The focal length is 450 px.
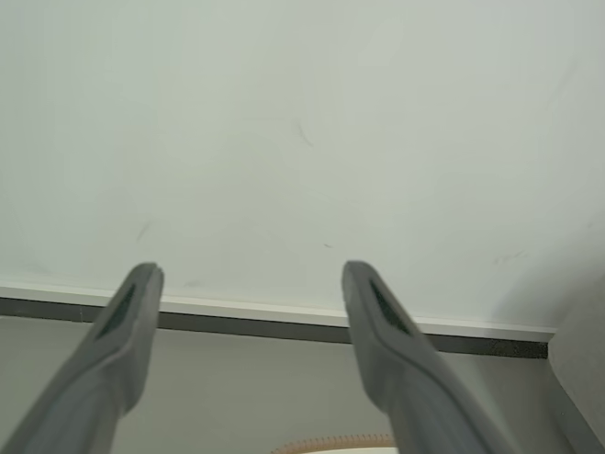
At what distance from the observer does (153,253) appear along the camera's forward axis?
2.221 ft

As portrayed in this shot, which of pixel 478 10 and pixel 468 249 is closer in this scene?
pixel 478 10

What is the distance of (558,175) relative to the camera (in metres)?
0.69

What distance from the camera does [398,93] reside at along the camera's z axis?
59.7 centimetres

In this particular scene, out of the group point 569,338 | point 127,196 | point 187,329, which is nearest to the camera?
point 127,196

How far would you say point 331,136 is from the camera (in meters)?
0.62

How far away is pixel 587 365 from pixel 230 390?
496mm

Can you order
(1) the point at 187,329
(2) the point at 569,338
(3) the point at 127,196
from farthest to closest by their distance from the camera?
1. (1) the point at 187,329
2. (2) the point at 569,338
3. (3) the point at 127,196

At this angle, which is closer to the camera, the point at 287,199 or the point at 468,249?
the point at 287,199

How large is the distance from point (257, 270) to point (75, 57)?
398 millimetres

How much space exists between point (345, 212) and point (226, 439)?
0.37 metres

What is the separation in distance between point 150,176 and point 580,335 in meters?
0.64

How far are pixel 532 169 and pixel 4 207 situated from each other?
2.507ft

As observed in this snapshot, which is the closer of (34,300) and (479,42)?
(479,42)

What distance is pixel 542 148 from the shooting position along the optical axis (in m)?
0.67

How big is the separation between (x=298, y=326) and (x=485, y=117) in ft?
1.42

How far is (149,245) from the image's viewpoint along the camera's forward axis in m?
0.67

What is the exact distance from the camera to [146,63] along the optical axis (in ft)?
1.76

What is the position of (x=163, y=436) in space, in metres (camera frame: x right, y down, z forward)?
(-0.189, 0.289, 0.587)

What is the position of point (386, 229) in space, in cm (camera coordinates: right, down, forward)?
(12.6, 0.4, 70.6)

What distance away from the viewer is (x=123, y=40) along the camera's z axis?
518 mm

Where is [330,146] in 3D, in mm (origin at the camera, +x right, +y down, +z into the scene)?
(37, -109, 624)

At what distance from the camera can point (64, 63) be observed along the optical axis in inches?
20.47
